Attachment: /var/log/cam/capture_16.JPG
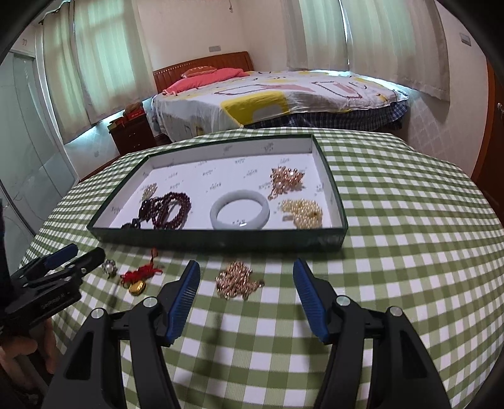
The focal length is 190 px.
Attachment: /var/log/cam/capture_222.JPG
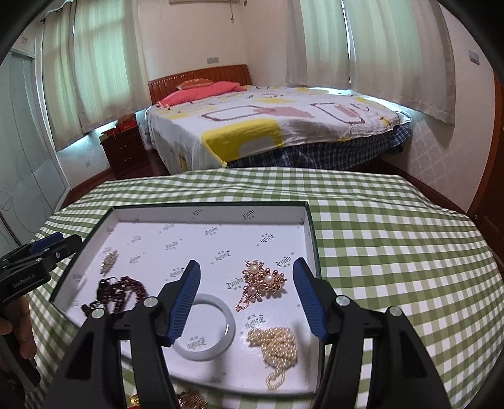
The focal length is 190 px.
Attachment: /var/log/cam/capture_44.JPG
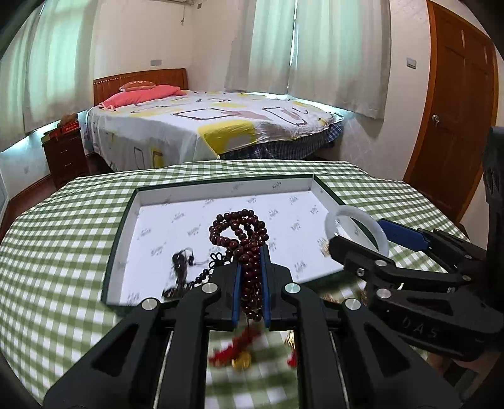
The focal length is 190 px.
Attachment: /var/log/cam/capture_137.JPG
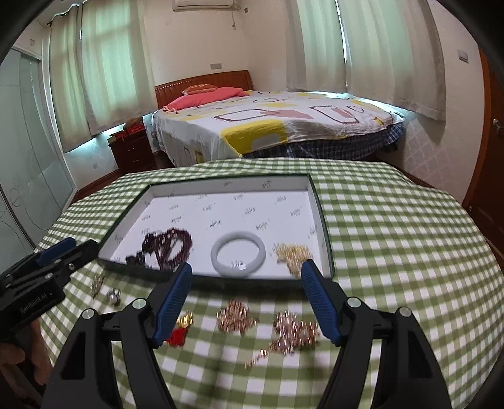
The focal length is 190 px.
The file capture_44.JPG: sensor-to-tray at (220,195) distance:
0.331 m
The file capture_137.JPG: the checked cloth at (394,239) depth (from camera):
0.220 m
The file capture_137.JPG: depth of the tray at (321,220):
0.232 m
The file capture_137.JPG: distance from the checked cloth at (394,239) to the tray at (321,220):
0.126 m
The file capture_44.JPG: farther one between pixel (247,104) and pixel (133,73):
Pixel (133,73)
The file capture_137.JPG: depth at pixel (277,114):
0.665 m
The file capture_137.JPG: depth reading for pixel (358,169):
0.429 m
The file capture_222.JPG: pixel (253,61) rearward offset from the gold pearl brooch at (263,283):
1.828 m
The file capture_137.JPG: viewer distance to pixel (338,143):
0.735 m
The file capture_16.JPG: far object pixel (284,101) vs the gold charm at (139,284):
Pixel (284,101)
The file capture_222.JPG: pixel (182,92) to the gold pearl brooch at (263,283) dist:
2.159 m
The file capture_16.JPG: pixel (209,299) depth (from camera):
0.157 m
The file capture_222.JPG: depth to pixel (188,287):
0.091 m
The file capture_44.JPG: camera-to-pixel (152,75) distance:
1.871 m
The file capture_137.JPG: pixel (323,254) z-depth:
0.210 m
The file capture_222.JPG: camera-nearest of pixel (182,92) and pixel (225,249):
Pixel (225,249)
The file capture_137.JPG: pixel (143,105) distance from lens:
1.806 m
